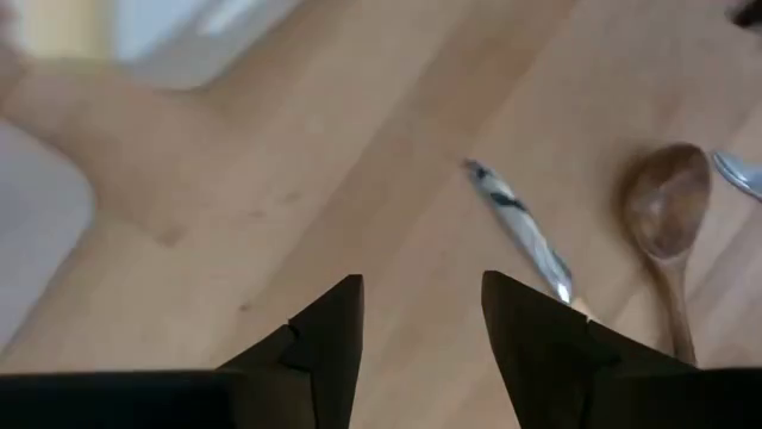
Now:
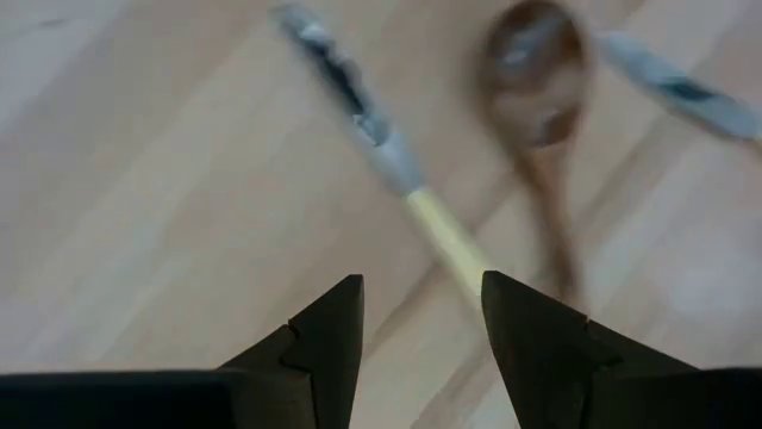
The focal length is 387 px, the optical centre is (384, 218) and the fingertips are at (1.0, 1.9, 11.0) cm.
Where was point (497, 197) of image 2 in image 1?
[628, 292]
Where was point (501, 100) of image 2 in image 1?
[637, 226]
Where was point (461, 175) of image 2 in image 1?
[602, 281]
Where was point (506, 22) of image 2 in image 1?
[647, 169]
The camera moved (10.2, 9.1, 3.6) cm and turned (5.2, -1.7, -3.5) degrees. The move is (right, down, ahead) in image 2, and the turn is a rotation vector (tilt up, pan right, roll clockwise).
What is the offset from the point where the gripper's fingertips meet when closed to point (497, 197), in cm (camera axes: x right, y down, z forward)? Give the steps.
In image 1: (628, 292)
Lens distortion: small
Without the rotation = (628, 292) rotated by (-5.2, 1.7, 3.5) degrees = (644, 347)
Shift in y = 347 − 197 = 150 px
Pixels from centre = 347 − 218 = 129 px
Depth = (focal length × move down − pixels from centre × move ahead) ÷ shift = (387 × 9.1 − 129 × 3.6) ÷ 150 = (3521.7 − 464.4) ÷ 150 = 3057.3 ÷ 150 = 20.4 cm
Right of the camera = (x − centre x) × depth ÷ focal length = (497 − 384) × 20.4 ÷ 387 = 6.0 cm
Down from the camera = (y − centre y) × depth ÷ focal length = (197 − 218) × 20.4 ÷ 387 = -1.1 cm
Offset = (right, down, depth) − fingertips = (6.0, -1.1, 20.4) − (1.0, 1.9, 11.0) = (5.0, -3.0, 9.4) cm
Between the fingers? no
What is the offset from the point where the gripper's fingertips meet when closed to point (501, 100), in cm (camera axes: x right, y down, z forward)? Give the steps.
In image 1: (637, 226)
Lens distortion: small
Without the rotation = (637, 226) rotated by (-5.2, 1.7, 3.5) degrees = (654, 278)
Shift in y = 278 − 100 = 178 px
Pixels from centre = 278 − 218 = 60 px
Depth = (focal length × move down − pixels from centre × move ahead) ÷ shift = (387 × 9.1 − 60 × 3.6) ÷ 178 = (3521.7 − 216) ÷ 178 = 3305.7 ÷ 178 = 18.6 cm
Right of the camera = (x − centre x) × depth ÷ focal length = (501 − 384) × 18.6 ÷ 387 = 5.6 cm
Down from the camera = (y − centre y) × depth ÷ focal length = (100 − 218) × 18.6 ÷ 387 = -5.7 cm
Offset = (right, down, depth) − fingertips = (5.6, -5.7, 18.6) − (1.0, 1.9, 11.0) = (4.6, -7.6, 7.6) cm
Between the fingers? no
